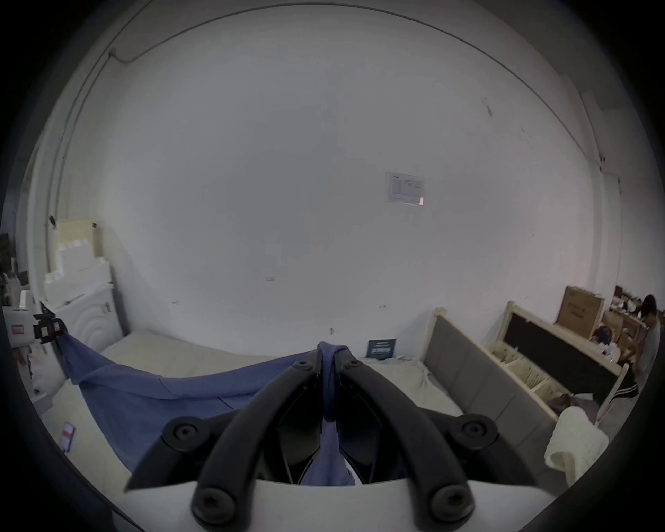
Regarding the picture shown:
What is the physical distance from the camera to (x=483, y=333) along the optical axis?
1167mm

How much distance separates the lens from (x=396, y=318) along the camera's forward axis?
1075 millimetres

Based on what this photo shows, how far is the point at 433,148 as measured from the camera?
2.877ft

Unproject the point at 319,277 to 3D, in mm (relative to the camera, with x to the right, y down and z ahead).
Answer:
(-65, 54, 996)

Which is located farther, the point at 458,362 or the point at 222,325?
the point at 222,325

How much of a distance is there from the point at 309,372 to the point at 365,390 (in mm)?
26

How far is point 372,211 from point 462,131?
825mm

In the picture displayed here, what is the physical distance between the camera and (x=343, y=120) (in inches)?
32.66

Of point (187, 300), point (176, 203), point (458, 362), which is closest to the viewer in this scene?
point (458, 362)

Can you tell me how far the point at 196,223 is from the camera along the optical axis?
0.89 m

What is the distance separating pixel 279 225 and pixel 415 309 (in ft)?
2.90

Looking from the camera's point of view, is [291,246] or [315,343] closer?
[291,246]

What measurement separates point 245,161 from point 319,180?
15.80 inches

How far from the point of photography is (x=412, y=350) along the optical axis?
113.1 centimetres

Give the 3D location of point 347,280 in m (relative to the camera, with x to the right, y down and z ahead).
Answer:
(0.079, 0.071, 1.010)

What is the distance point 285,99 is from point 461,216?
1187mm

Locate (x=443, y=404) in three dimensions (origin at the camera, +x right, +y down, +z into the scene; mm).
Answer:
(493, 613, 647)

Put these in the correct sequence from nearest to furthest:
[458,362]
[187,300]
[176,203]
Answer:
[458,362] < [176,203] < [187,300]

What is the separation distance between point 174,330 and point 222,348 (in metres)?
0.38

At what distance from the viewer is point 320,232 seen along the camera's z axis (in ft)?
3.12

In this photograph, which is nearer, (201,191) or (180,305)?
(201,191)

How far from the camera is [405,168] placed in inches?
35.55

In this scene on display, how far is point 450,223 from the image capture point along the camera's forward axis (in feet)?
3.21
